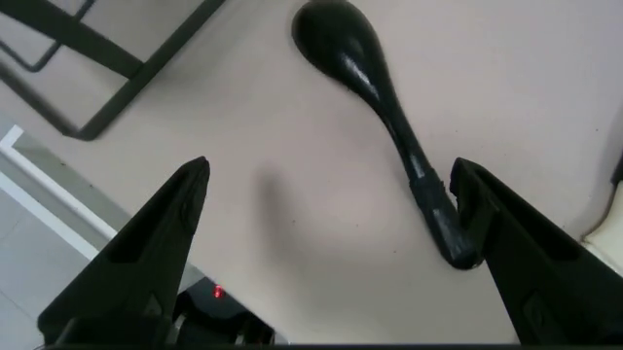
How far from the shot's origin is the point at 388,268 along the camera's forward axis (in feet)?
0.565

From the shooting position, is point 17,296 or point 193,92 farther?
point 17,296

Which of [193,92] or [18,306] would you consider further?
[18,306]

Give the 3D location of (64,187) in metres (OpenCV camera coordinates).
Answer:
(-0.366, 0.018, 0.468)

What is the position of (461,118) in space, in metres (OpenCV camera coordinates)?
(0.088, -0.033, 0.181)

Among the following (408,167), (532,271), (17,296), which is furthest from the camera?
(17,296)

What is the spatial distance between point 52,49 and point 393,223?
216 mm

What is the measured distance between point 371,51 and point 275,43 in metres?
0.057

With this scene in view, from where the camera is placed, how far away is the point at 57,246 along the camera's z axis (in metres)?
0.985

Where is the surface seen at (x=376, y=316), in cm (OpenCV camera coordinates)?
(3.6, 7.6, 17.0)

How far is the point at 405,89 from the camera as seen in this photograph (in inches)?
7.18

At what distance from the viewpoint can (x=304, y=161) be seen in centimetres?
17.8

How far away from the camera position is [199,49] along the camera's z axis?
0.608 feet

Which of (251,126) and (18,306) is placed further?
(18,306)

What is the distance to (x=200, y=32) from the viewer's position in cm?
18.6

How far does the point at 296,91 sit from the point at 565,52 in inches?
6.36

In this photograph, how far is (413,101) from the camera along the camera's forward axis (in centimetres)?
18.2

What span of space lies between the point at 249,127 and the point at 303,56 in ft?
0.172

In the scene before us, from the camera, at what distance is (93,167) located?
178 millimetres

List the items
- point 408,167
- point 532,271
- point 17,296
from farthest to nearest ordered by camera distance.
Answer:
point 17,296 > point 408,167 > point 532,271

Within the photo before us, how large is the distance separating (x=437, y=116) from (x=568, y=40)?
9.4 centimetres

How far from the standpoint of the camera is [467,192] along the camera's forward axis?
4.30 inches

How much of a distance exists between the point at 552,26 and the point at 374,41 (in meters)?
0.115
